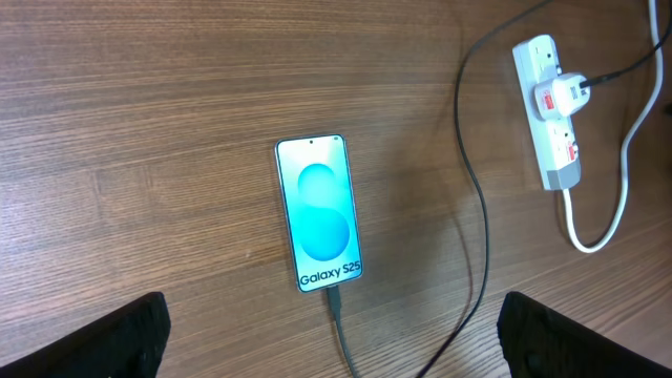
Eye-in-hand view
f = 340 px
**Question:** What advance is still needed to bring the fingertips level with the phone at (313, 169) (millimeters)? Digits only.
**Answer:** 230

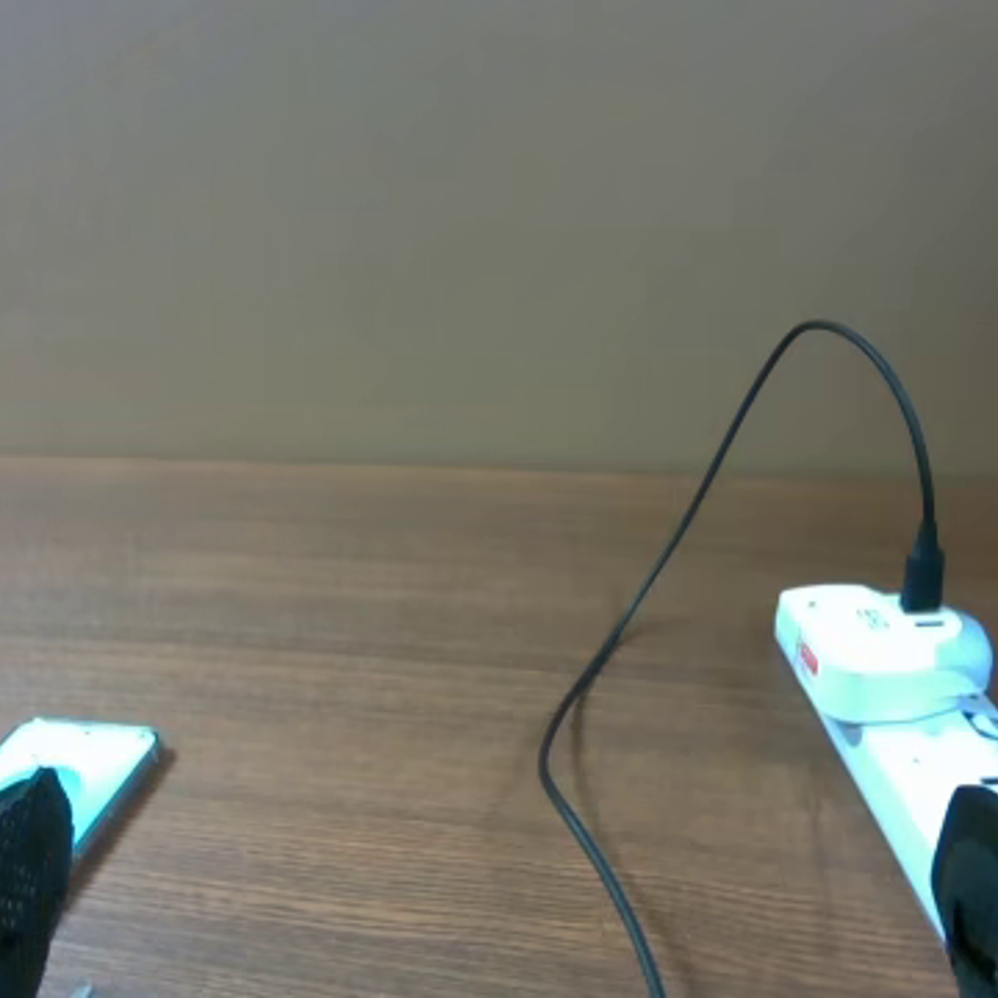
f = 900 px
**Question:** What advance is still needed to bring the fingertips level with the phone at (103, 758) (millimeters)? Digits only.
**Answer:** 216

